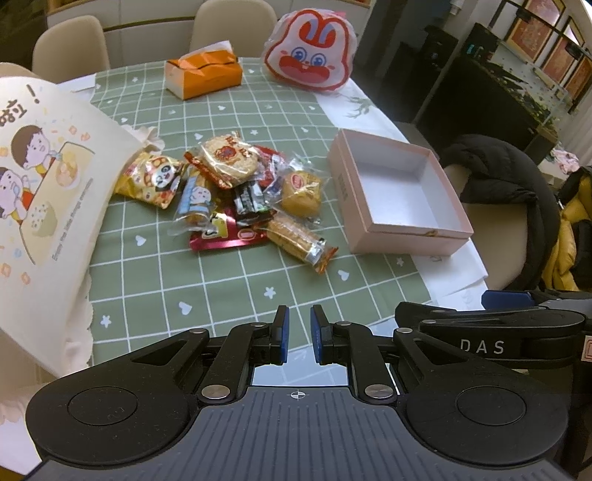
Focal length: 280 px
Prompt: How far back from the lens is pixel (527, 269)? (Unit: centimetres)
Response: Around 52.5 centimetres

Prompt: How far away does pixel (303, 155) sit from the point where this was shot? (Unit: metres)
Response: Around 0.460 metres

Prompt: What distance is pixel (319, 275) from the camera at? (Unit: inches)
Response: Around 13.6 inches

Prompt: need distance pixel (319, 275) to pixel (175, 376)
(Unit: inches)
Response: Around 11.4 inches

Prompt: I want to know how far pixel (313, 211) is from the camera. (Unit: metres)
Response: Around 0.373 metres

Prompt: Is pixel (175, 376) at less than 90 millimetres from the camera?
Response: Yes

